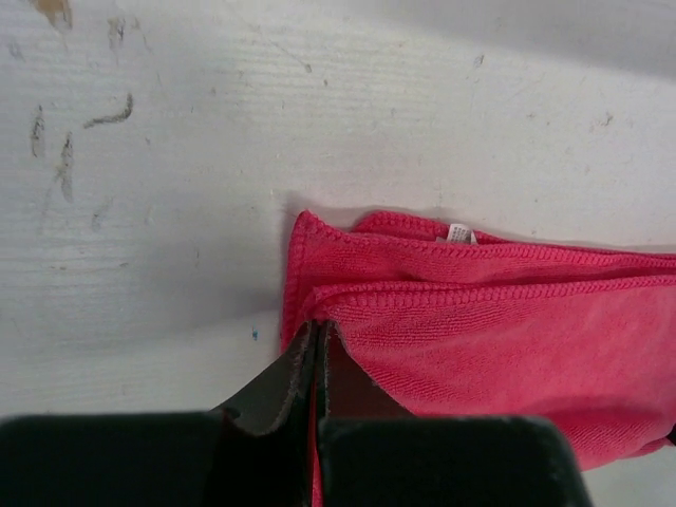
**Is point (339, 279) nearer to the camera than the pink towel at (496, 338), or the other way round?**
point (339, 279)

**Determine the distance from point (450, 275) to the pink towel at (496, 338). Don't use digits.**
five centimetres

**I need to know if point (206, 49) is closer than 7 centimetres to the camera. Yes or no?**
no

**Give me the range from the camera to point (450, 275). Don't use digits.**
seventeen centimetres

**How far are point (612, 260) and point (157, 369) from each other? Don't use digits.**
twenty-one centimetres

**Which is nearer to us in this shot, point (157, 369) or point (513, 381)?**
point (157, 369)

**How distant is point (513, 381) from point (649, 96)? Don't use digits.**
fifteen centimetres

